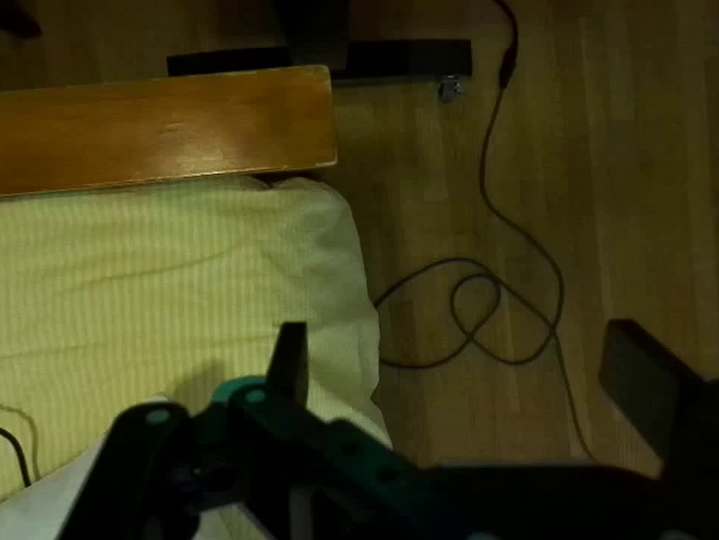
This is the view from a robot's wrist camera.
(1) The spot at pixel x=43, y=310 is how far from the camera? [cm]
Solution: 46.9
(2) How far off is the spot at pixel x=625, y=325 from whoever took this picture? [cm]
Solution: 15.1
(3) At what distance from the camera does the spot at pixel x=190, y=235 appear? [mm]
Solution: 482
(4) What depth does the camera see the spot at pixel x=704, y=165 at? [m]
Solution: 1.242
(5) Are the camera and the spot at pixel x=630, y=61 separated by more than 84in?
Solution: Nope.
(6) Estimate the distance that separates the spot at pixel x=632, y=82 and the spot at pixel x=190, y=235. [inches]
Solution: 43.7
